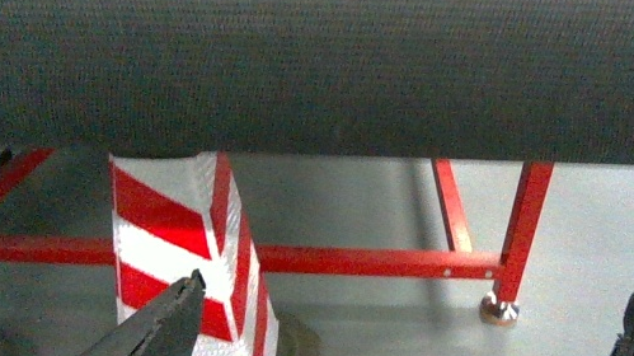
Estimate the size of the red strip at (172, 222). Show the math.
Real size ≈ 11.8 cm
Edges: (114, 190), (206, 241)
Size in pixels = √((206 − 114)² + (241 − 190)²) = 105 px
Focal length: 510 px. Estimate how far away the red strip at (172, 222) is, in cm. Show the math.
Depth = focal length × real size / size in pixels = 510 × 11.8 / 105 = 57.3 cm
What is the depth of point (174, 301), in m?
0.092
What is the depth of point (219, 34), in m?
0.146
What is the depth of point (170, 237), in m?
0.599
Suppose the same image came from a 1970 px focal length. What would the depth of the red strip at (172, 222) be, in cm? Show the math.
Depth = focal length × real size / size in pixels = 1970 × 11.8 / 105 = 221.4 cm
